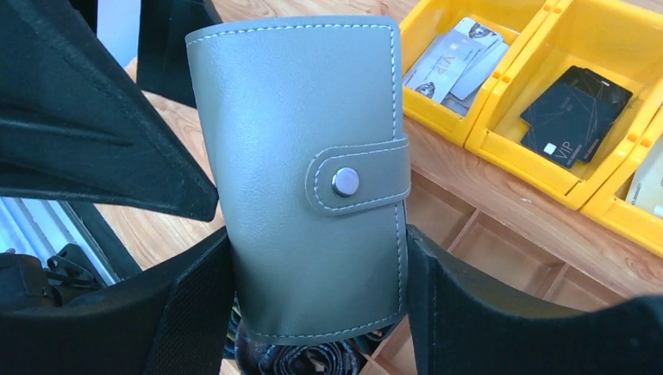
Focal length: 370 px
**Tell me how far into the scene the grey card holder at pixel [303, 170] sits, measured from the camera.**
about 11.1 cm

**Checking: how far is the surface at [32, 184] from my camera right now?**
about 11.5 cm

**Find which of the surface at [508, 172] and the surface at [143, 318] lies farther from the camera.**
the surface at [508, 172]

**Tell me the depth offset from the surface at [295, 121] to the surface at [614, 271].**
about 22.6 cm

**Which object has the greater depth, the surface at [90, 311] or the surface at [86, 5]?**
the surface at [86, 5]

